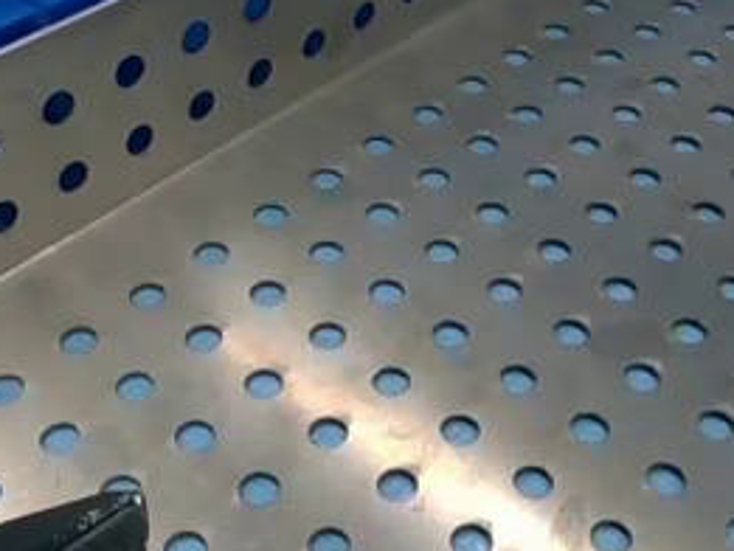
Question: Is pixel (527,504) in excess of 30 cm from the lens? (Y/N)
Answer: N.

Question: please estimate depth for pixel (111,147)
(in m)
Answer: Approx. 0.220 m.

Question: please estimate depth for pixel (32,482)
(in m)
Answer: Approx. 0.184 m.

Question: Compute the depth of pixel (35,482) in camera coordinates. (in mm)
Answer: Approx. 184 mm.

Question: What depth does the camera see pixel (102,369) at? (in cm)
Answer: Approx. 20.1 cm.

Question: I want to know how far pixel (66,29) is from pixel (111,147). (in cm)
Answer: Approx. 2.9 cm.

